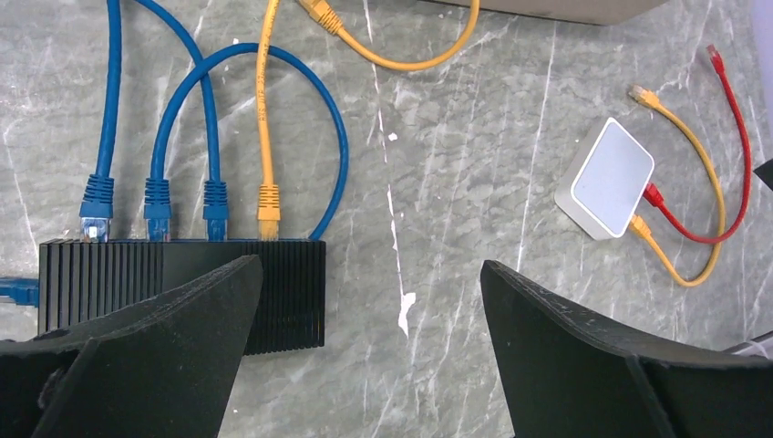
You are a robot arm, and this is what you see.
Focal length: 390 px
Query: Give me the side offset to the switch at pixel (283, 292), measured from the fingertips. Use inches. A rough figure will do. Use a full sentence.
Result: The lateral move that lines the hand up with the switch at pixel (283, 292) is 2 inches to the left.
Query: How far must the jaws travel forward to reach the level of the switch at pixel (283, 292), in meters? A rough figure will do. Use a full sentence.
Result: Along the tool axis, the switch at pixel (283, 292) sits beyond the tool tip by 0.03 meters.
